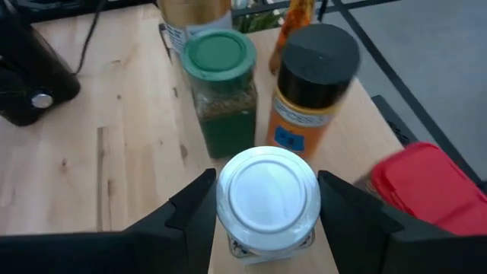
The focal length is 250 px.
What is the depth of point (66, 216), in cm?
34.5
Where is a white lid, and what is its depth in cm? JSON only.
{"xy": [268, 189], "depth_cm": 10.2}
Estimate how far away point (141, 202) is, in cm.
35.3
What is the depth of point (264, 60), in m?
0.286
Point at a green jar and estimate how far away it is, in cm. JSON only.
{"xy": [218, 52], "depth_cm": 14.2}
